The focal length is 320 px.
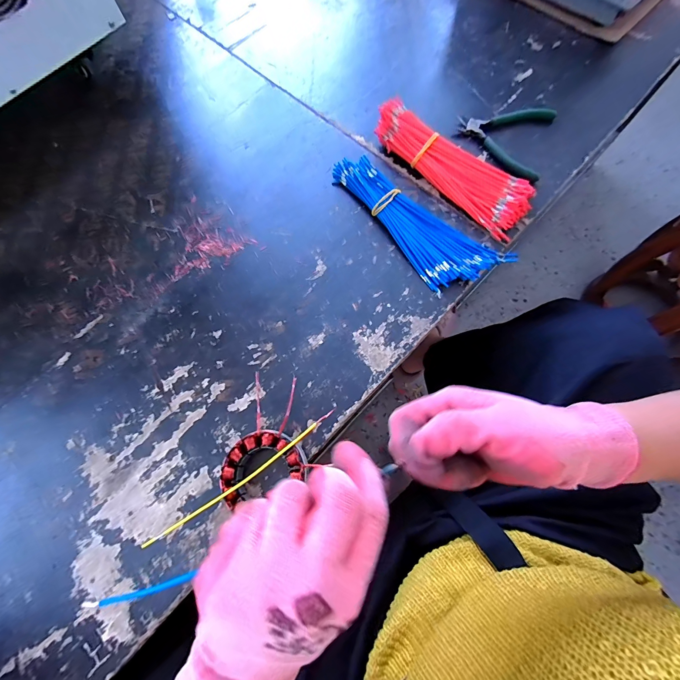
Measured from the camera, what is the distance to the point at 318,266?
1.446 feet

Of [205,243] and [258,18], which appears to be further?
[258,18]

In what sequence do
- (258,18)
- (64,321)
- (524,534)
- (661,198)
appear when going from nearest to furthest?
(524,534)
(64,321)
(258,18)
(661,198)

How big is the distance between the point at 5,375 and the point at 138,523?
0.26m

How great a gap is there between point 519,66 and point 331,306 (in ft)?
1.75

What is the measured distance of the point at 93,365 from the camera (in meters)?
0.41

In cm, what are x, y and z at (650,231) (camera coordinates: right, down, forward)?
(104.0, -36.4, 108.5)

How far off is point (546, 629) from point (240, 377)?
35.5cm

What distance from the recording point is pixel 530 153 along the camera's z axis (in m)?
0.48

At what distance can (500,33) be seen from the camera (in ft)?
1.86

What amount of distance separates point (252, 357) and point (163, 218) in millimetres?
260

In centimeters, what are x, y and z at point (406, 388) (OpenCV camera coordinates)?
(19.2, 13.9, 93.3)

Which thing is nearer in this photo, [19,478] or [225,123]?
[19,478]

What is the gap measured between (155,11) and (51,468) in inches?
31.34

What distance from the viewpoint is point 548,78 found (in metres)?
0.52

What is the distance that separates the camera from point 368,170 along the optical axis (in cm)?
46.1

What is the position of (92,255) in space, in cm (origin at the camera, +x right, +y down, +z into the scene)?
(-35.2, -12.0, 46.1)

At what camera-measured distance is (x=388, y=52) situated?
0.56 meters

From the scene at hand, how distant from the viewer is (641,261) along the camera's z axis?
77.8 centimetres

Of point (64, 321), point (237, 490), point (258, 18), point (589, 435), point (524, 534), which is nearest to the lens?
point (589, 435)

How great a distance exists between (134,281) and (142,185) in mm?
168

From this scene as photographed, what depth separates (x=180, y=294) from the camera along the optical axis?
43.6 centimetres

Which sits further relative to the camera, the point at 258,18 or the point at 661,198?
the point at 661,198
